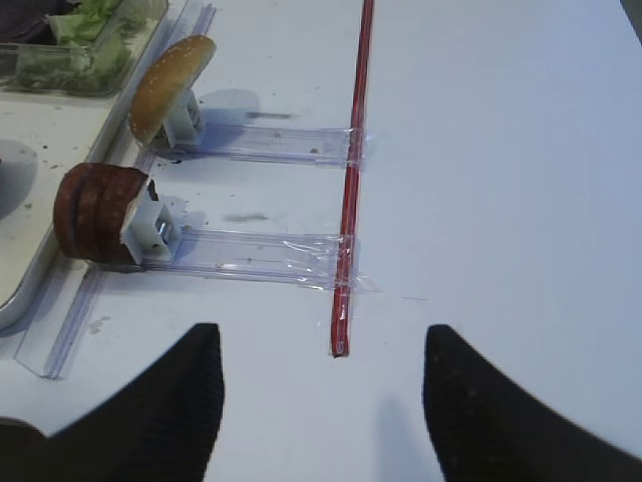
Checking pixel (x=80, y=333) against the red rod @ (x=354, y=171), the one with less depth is pixel (x=80, y=333).
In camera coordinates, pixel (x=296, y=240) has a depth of 34.7 centimetres.
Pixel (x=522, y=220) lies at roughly 35.4 centimetres from the camera.
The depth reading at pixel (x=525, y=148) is 39.8 centimetres.
